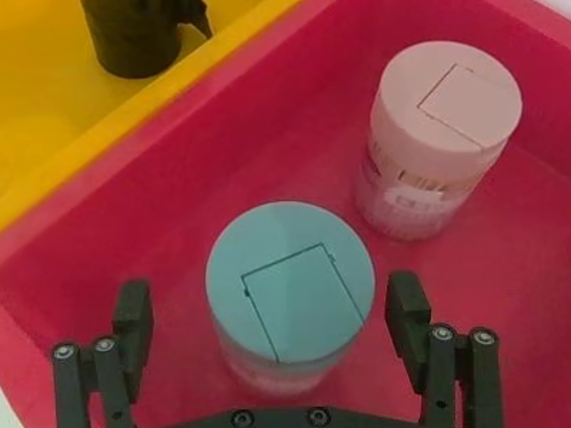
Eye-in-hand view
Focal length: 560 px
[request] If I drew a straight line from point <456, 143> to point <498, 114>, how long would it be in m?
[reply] 0.02 metres.
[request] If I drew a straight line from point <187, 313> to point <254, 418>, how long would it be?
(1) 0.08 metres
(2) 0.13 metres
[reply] 2
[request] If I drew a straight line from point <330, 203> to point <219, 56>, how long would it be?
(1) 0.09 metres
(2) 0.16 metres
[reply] 1
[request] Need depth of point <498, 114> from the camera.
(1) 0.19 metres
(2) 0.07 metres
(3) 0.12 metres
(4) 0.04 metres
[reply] 1
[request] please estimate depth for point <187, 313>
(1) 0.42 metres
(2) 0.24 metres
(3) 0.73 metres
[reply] 2
